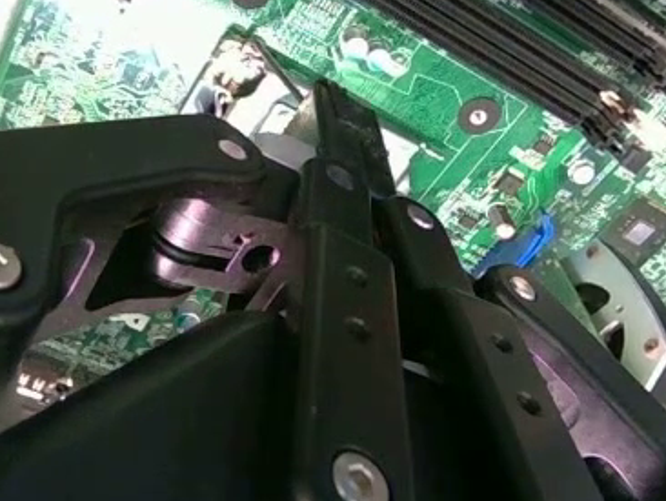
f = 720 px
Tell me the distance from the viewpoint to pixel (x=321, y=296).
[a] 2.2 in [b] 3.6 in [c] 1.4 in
b
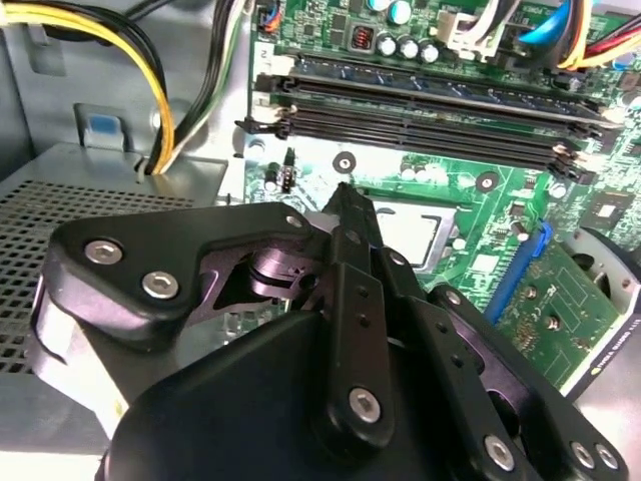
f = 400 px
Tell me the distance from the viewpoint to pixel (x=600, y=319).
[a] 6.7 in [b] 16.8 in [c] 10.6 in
a
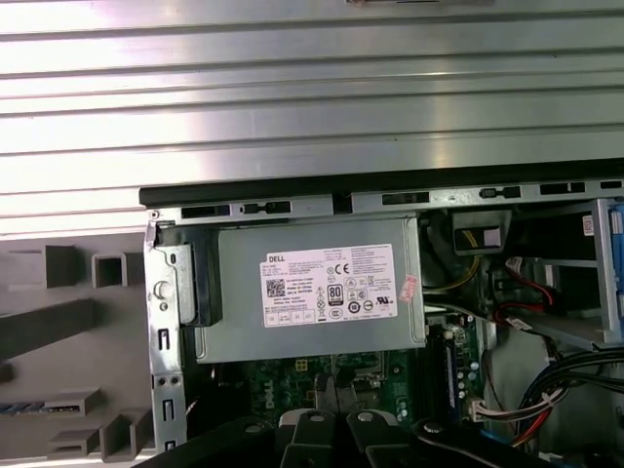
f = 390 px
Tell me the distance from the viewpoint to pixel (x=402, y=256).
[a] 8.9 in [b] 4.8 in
a
